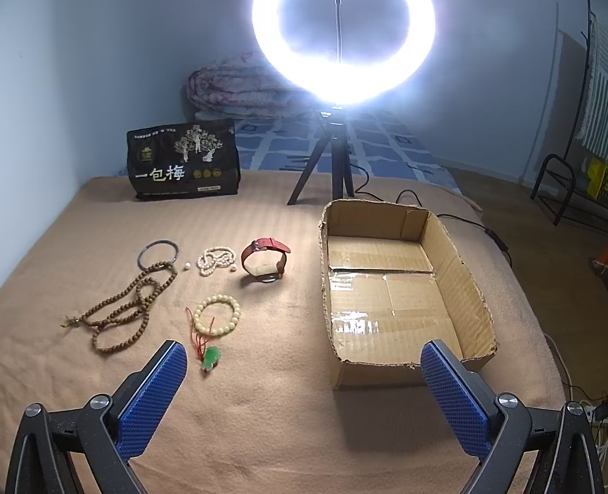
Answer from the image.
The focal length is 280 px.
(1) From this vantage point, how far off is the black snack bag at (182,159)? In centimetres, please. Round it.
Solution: approx. 50 centimeters
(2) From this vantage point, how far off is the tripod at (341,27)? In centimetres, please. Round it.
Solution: approx. 30 centimeters
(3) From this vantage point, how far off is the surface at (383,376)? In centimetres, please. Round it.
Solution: approx. 22 centimeters
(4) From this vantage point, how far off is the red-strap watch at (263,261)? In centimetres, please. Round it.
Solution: approx. 39 centimeters
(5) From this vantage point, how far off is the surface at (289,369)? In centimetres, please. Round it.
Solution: approx. 27 centimeters
